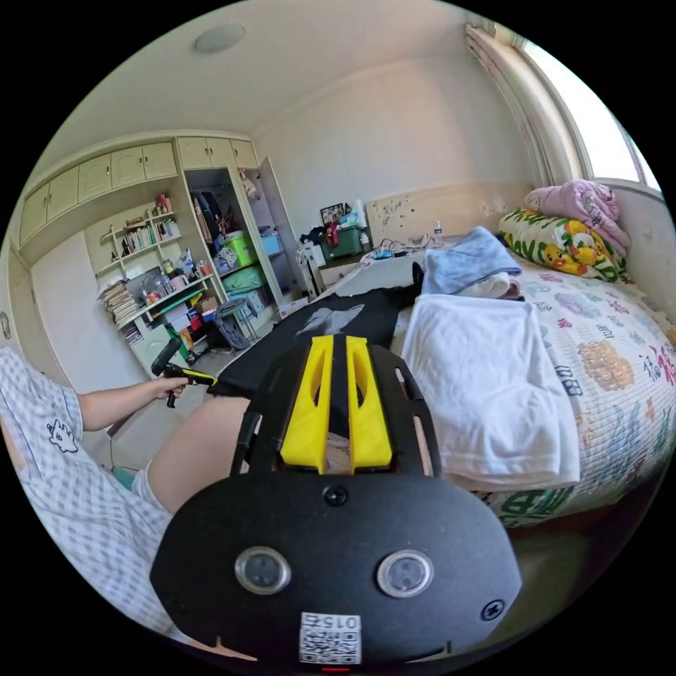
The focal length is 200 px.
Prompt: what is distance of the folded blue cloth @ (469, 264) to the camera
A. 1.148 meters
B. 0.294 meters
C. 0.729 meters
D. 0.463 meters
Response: C.

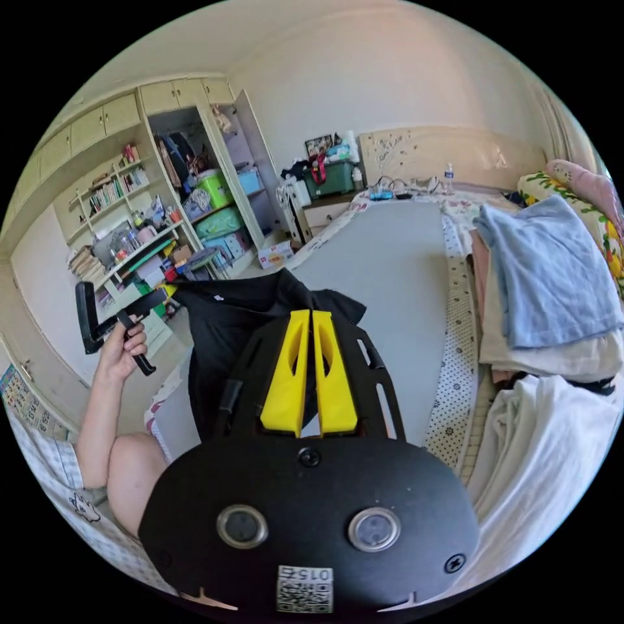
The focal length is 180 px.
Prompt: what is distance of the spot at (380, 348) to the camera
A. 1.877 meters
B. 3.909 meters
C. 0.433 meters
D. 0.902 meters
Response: C.

